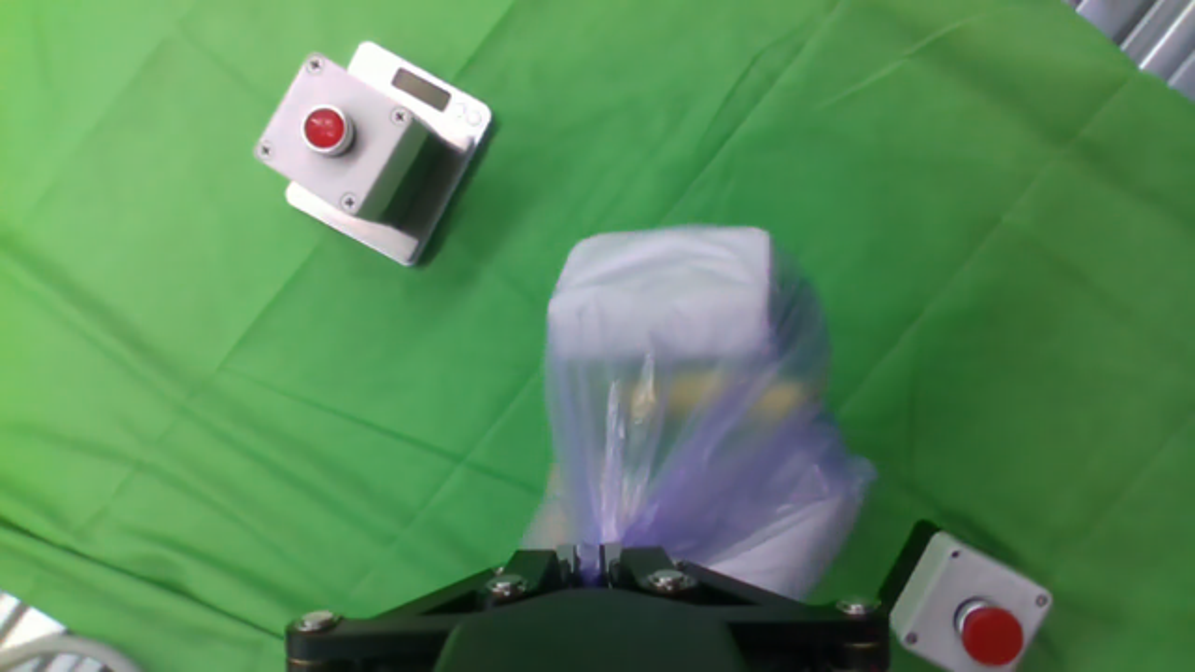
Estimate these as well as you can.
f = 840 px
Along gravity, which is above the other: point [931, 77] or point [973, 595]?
point [973, 595]

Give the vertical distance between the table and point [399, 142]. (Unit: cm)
9.2 cm

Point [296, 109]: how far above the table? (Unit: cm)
9.5 cm

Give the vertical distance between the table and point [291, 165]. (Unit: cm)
9.7 cm

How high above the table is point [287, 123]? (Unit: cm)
9.5 cm

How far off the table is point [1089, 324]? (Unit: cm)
0.0 cm

